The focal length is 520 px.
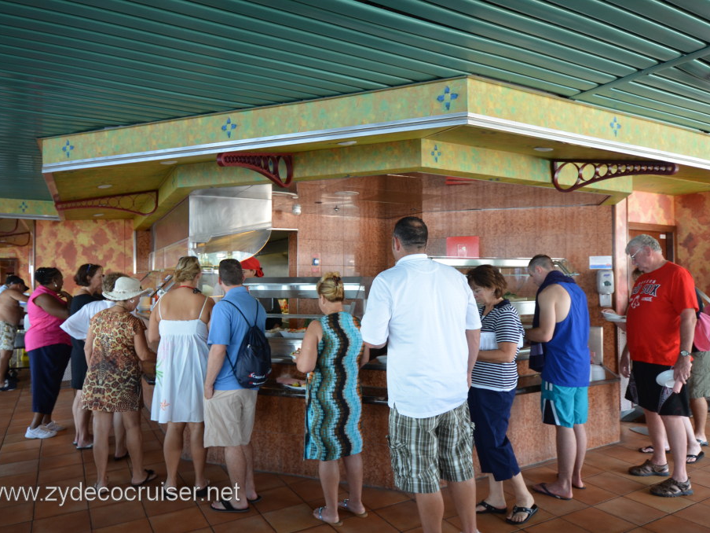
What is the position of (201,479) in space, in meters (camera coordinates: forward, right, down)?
(3.54, -1.05, 1.45)

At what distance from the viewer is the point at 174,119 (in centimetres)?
434

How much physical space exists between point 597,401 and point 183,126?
4215 mm

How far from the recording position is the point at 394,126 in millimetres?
3618

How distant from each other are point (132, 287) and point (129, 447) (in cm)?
113

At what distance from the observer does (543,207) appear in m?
6.56

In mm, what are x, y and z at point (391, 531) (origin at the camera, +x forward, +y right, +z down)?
(3011, 210, 1528)

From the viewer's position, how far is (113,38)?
2.81 meters

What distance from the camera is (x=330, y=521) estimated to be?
3102 millimetres

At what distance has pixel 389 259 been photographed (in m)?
9.20

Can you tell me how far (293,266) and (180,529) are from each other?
19.3 feet

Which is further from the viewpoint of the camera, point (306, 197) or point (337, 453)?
point (306, 197)

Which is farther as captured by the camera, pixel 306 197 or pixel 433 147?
pixel 306 197

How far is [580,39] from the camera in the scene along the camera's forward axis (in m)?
2.95

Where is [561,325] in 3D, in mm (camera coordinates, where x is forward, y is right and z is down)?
(3521, 1382, 393)

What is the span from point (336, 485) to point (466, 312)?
140 cm

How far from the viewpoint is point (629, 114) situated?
171 inches

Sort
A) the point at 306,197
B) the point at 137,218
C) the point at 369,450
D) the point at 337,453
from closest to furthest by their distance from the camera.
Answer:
the point at 337,453
the point at 369,450
the point at 306,197
the point at 137,218

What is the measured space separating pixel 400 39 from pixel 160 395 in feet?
8.80

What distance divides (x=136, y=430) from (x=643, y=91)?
4.33m

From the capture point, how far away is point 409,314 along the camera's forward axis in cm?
233

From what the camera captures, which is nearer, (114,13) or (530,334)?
(114,13)

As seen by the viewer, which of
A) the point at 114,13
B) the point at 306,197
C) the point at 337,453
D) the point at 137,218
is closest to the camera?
the point at 114,13
